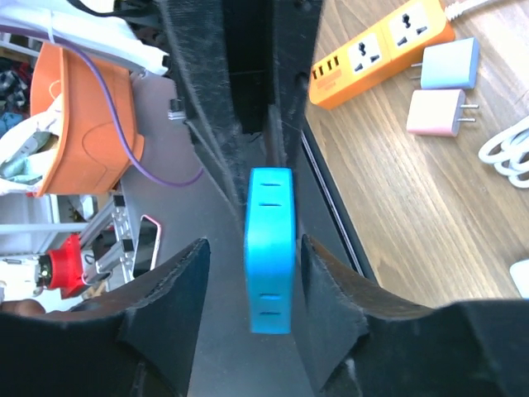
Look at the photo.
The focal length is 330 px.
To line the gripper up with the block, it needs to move 0.3 inches to the right.
